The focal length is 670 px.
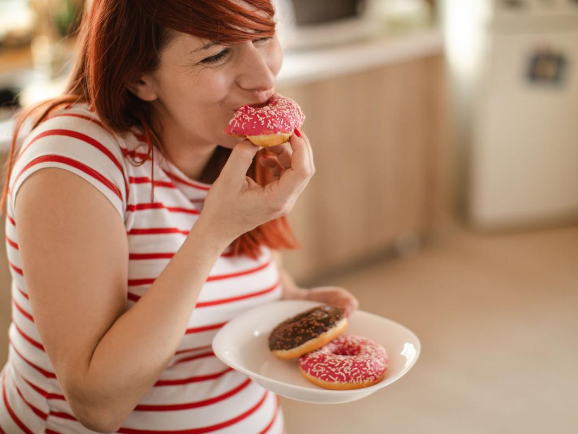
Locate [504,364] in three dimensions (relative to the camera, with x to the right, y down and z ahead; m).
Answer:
(0.77, 0.52, 2.37)

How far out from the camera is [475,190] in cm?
340

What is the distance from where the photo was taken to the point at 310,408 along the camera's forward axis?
7.19ft

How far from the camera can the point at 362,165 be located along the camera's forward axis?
293 centimetres

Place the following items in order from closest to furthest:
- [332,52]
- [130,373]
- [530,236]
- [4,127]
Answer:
1. [130,373]
2. [4,127]
3. [332,52]
4. [530,236]

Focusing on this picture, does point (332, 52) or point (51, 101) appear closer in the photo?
point (51, 101)

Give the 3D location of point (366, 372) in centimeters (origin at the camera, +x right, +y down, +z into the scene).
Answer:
(11, 23, 98)

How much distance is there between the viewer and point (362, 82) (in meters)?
2.83

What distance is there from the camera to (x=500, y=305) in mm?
2751

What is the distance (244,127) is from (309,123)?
1761mm

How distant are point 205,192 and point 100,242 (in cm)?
24

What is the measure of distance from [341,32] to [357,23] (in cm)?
11

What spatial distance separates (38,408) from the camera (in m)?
1.02

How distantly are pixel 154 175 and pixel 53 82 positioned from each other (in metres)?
1.67

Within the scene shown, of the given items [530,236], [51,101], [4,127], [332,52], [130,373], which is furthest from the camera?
[530,236]

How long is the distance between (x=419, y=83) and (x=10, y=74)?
1.72 metres

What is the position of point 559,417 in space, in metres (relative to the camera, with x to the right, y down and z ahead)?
(0.85, 0.63, 2.08)

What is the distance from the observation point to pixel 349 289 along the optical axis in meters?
2.93

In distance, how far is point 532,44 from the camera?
3.18 meters

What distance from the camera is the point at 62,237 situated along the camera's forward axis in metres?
0.87

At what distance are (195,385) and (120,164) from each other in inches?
14.1

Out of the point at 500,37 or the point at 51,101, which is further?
the point at 500,37

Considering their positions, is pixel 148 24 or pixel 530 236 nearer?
pixel 148 24
